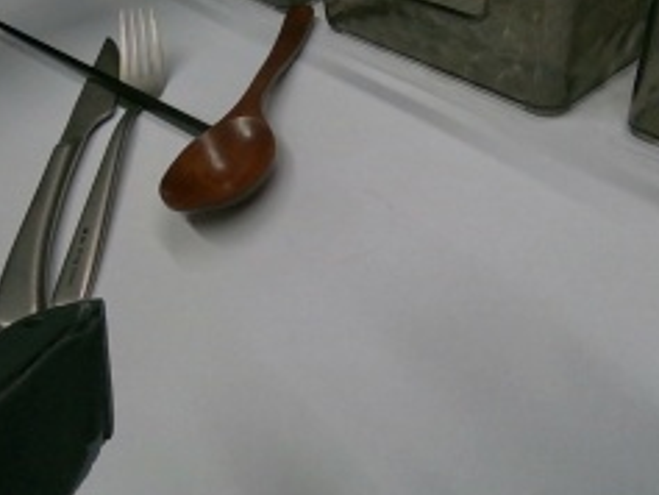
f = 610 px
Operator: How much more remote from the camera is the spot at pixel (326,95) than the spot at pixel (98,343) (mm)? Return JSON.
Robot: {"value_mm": 198}
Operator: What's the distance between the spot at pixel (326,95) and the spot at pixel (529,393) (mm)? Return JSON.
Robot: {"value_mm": 172}
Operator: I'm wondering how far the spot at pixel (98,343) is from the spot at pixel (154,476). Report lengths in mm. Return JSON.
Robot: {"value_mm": 93}
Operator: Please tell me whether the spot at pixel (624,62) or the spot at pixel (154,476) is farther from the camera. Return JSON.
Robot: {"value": "spot at pixel (624,62)"}
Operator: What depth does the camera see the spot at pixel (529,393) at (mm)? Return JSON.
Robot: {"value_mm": 157}
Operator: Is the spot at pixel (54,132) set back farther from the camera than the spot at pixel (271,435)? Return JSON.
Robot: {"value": true}
